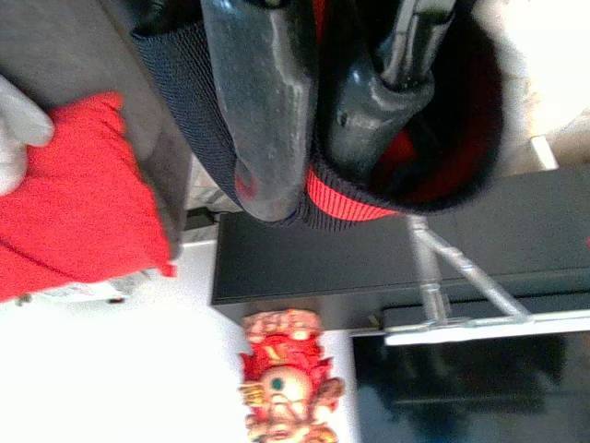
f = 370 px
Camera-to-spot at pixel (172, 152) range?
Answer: 93.0 centimeters
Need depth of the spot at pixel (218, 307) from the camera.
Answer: 114.3 centimeters
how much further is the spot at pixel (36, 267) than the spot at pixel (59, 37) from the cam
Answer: 10.9 centimeters
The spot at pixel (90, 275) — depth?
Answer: 72.0 centimeters
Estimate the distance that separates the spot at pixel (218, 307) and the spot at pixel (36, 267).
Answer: 54.7 centimeters
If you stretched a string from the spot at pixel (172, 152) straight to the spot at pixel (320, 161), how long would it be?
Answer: 93.8 centimeters
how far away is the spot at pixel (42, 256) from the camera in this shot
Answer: 67.9 centimeters
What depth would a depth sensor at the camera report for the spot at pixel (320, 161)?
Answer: 6.4 centimeters
